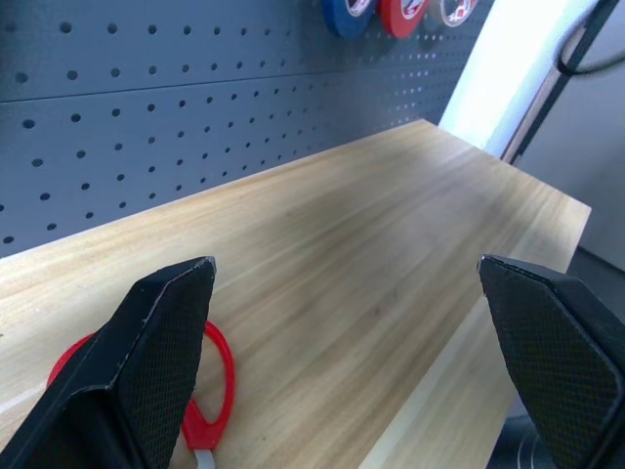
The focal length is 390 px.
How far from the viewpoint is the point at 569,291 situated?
0.074 metres

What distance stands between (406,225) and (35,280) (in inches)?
12.97

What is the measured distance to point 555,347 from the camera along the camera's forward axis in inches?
2.79

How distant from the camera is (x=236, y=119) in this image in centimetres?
34.6

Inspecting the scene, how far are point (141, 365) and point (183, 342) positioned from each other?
17 mm

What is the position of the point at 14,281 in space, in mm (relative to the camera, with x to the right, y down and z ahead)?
(-192, 29, 247)

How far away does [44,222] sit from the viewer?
0.267 m

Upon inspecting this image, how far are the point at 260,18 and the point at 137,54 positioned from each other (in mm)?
101

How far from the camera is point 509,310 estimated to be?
8.9 cm

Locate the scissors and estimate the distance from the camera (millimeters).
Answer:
(210, 392), 230 millimeters

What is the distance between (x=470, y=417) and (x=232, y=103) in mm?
306

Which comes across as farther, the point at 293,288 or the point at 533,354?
the point at 293,288

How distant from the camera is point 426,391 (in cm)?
26.9

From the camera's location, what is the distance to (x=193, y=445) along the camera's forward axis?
0.199 m

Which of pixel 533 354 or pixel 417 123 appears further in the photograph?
pixel 417 123

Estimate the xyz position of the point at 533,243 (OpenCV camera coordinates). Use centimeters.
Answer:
(26.8, 0.7, 45.5)

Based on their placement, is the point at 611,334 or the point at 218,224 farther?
the point at 218,224

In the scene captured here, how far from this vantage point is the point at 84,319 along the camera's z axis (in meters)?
0.241
